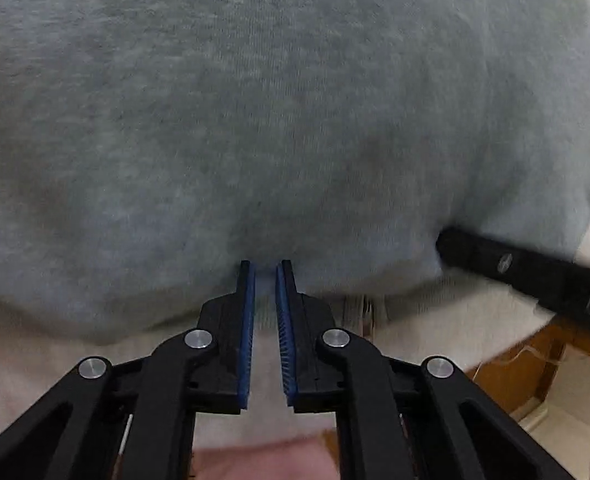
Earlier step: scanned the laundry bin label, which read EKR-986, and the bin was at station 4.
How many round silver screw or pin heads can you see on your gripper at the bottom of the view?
Four
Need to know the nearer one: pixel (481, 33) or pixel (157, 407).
pixel (157, 407)
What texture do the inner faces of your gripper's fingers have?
They have fine ridges running across them.
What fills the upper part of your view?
Grey fabric
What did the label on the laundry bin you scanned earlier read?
EKR-986
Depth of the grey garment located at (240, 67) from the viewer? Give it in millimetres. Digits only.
94
